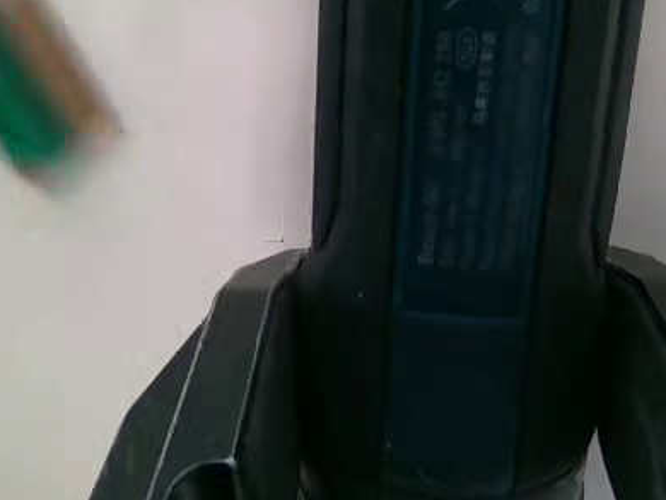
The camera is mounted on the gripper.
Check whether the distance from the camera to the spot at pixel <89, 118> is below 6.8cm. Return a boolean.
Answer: False
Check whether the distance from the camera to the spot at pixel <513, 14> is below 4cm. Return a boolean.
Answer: False
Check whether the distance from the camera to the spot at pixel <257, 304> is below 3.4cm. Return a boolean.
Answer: False
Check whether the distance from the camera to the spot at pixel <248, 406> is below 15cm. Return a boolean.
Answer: True
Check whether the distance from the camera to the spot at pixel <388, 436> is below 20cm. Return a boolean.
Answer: True
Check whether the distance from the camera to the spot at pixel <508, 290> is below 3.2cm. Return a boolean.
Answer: False
